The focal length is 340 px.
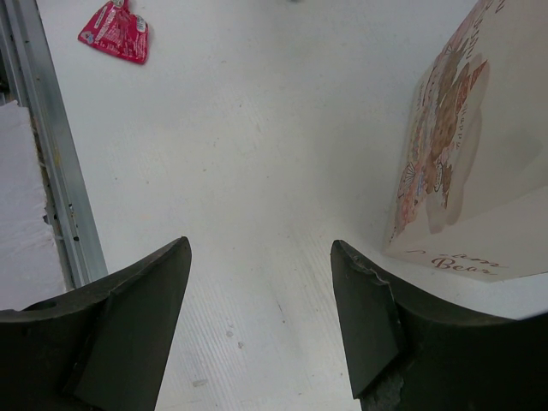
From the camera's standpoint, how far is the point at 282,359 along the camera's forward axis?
325mm

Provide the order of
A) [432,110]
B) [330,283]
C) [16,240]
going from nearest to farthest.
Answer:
1. [432,110]
2. [330,283]
3. [16,240]

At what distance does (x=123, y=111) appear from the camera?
1.324ft

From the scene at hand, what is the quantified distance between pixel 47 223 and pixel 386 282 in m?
0.392

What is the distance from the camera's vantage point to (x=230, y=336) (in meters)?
0.332

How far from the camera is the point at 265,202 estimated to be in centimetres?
36.7

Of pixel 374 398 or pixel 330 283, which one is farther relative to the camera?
pixel 330 283

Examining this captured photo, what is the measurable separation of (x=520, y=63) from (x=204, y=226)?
11.68 inches

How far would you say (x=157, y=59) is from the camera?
16.56 inches

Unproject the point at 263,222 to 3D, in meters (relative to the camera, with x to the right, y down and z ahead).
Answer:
(-0.012, 0.013, 0.361)

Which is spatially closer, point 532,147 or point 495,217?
point 532,147

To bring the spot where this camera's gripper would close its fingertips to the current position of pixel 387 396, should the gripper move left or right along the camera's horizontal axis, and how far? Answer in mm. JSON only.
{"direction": "right", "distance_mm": 34}

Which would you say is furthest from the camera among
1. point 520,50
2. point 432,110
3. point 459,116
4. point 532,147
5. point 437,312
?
point 432,110

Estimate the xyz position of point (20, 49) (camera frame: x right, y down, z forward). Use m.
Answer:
(-0.340, -0.216, 0.445)

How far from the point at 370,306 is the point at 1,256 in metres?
0.421

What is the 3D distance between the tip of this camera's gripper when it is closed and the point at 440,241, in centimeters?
14.5

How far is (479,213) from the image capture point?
0.529 ft

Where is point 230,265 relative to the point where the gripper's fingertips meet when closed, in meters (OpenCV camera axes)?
(-0.039, 0.041, 0.201)

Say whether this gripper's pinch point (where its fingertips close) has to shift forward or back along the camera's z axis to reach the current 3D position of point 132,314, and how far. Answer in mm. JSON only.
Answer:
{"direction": "back", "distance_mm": 60}

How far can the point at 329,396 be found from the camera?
0.315 m

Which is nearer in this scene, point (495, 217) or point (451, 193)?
point (495, 217)

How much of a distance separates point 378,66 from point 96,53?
14.07 inches

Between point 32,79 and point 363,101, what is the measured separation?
42.5 centimetres

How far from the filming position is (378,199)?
0.362 metres

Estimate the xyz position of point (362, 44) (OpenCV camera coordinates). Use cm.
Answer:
(11.0, -20.7, 41.4)

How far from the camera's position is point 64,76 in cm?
42.0

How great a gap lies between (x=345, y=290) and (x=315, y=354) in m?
0.229
